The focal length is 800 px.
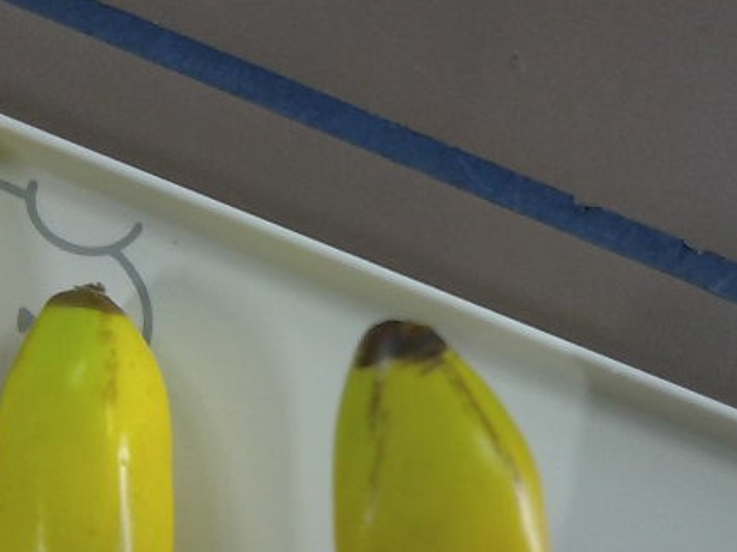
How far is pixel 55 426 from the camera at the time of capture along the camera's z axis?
168mm

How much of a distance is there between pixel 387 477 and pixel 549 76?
0.131 m

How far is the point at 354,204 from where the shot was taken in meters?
0.208

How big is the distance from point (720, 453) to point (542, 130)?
9.4 centimetres

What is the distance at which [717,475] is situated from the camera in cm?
19.6

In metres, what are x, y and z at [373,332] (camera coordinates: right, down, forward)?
(0.001, 0.010, 0.142)

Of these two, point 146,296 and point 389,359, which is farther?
point 146,296

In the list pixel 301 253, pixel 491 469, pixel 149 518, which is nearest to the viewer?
pixel 491 469

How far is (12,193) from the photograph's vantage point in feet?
0.681

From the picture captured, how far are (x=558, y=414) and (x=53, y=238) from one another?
136 mm

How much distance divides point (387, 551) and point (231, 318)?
9.6 cm

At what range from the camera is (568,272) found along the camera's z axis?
8.05 inches

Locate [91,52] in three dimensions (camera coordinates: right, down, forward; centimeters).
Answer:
(-7.3, -5.9, 21.4)

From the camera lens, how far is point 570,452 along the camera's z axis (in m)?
0.197

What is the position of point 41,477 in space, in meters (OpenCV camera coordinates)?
(-0.067, 0.041, 0.166)

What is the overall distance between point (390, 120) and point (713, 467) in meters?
0.121

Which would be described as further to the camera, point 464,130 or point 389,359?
point 464,130

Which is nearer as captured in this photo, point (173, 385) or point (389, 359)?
point (389, 359)

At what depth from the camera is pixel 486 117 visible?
210 mm

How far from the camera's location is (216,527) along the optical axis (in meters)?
0.196

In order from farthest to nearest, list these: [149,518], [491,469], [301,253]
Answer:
[301,253], [149,518], [491,469]

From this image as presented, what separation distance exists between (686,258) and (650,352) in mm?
27

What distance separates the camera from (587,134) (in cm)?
20.9
